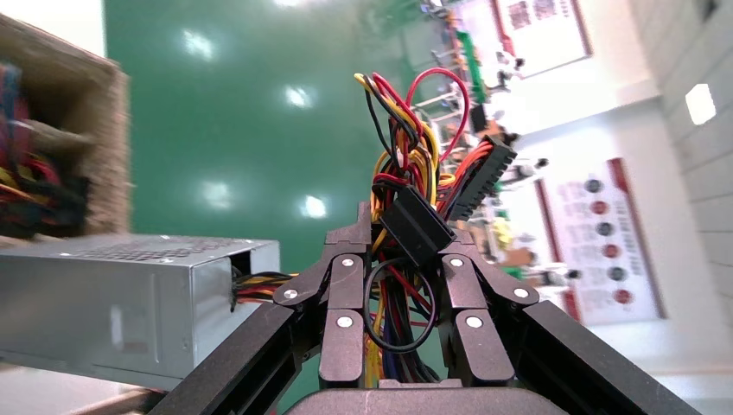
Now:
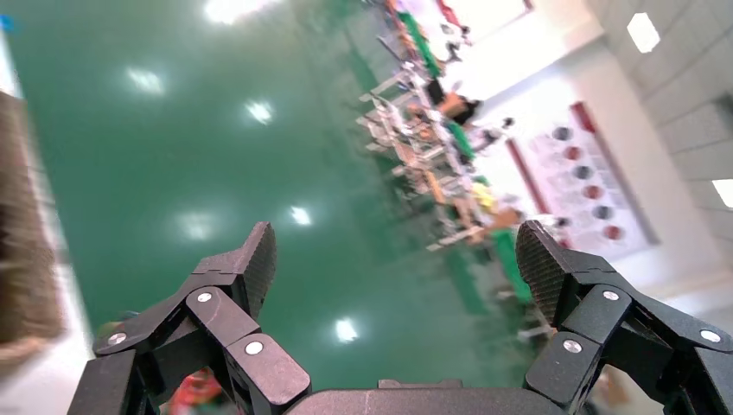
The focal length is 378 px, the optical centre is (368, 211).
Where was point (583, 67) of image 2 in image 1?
[630, 125]
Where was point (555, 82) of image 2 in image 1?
[598, 133]
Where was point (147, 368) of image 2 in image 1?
on the gripper
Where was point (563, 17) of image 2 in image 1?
[621, 71]
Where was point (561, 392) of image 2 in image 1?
on the gripper
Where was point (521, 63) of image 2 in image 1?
[568, 107]
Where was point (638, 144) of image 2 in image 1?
[668, 214]
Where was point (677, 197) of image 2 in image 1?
[696, 276]
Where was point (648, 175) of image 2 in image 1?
[672, 247]
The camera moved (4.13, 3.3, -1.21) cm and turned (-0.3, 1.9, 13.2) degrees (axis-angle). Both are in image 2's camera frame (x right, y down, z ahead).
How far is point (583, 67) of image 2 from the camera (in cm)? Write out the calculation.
In image 1: (630, 125)
Lens distortion: small
Without the rotation = (630, 125) rotated by (0.3, -1.9, -13.2) degrees = (586, 70)
Disparity in x = 586 − 583 = 3 px, too small to triangulate
Estimated depth ≈ 479.6 cm
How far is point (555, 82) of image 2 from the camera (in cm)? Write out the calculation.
In image 1: (598, 133)
Lens distortion: small
Without the rotation = (598, 133) rotated by (0.3, -1.9, -13.2) degrees = (558, 84)
Disparity in x = 558 − 555 = 3 px, too small to triangulate
Estimated depth ≈ 491.4 cm
